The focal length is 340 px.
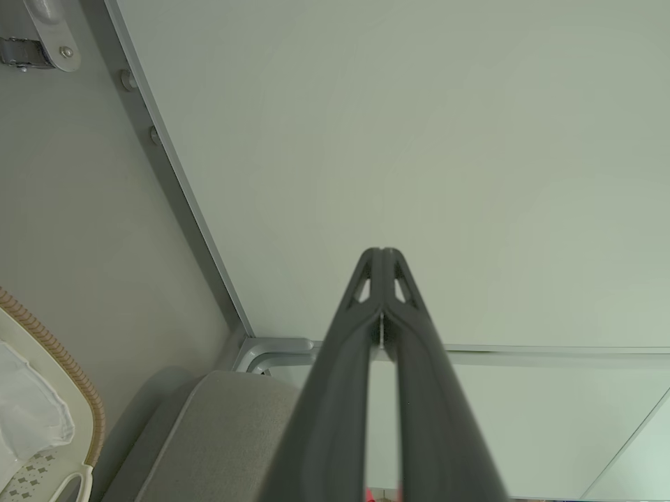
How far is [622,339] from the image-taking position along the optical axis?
712 millimetres

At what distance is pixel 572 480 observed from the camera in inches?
45.75

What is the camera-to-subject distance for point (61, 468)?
40.1 cm

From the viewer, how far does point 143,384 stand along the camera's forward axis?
0.686 m

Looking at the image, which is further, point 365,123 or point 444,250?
point 444,250

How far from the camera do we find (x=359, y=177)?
0.605m

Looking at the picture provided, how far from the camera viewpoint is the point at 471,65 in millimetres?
458

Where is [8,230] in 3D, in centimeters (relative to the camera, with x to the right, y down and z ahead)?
(-41.6, -2.6, 46.1)

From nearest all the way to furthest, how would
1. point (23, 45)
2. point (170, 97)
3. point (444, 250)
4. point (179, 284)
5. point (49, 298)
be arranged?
1. point (23, 45)
2. point (49, 298)
3. point (170, 97)
4. point (444, 250)
5. point (179, 284)

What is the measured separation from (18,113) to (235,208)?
33.3cm

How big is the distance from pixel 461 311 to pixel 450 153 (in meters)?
0.384

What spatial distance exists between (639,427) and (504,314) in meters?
0.679

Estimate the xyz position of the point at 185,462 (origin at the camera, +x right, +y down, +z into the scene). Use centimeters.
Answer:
(-22.9, 32.6, 55.0)

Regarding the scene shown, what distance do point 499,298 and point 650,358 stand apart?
1.320 feet

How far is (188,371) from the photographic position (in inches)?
32.19

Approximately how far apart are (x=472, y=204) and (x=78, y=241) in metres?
0.645

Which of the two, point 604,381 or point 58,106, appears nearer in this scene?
point 58,106

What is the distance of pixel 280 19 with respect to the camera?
1.572 feet

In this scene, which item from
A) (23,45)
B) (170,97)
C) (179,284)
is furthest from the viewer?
(179,284)

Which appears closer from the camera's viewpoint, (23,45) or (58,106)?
(23,45)

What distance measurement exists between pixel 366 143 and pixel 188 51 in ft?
1.009

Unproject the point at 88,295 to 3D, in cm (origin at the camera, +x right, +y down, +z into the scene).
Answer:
(-38.7, 7.1, 57.4)

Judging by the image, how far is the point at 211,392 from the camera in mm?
654
